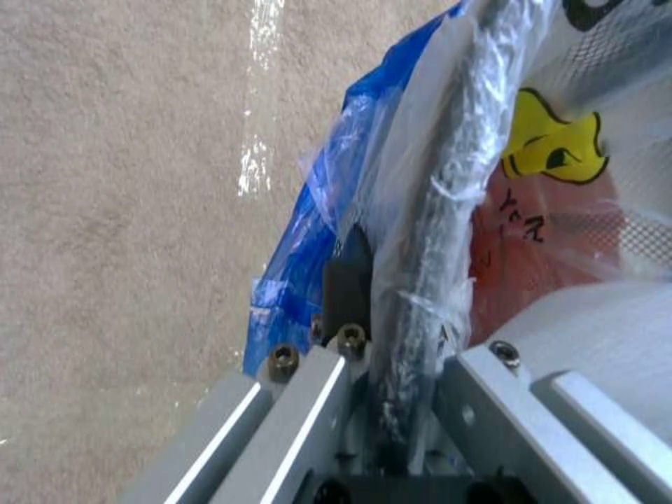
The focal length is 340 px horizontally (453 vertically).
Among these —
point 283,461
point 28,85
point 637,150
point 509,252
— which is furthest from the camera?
point 28,85

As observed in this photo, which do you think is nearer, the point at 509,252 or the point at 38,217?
the point at 509,252

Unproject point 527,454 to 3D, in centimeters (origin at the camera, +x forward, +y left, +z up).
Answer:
(6.6, -3.7, -3.0)

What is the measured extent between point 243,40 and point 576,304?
387 mm

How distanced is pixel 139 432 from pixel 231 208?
0.645 feet

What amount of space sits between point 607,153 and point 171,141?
0.366 metres

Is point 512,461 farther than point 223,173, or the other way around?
point 223,173

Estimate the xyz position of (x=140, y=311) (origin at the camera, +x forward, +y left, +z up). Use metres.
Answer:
(0.340, 0.193, -0.046)

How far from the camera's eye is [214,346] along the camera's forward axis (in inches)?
15.12

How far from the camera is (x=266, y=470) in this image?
6.3 centimetres

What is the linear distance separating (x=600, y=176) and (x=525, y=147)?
0.130 ft

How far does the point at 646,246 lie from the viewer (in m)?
0.183

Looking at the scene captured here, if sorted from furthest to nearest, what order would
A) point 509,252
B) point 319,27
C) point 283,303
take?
point 319,27, point 509,252, point 283,303

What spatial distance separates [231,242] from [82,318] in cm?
14.9

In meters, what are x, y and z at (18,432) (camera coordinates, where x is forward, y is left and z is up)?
(0.288, 0.266, -0.115)

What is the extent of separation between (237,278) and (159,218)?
0.096 metres

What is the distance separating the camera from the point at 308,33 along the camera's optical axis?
460mm

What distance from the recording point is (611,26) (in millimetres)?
136

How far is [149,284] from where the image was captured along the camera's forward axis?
346 millimetres

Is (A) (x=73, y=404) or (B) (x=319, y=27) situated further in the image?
(B) (x=319, y=27)

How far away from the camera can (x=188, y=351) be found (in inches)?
14.45

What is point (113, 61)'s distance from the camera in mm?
330

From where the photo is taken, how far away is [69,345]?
0.308 m
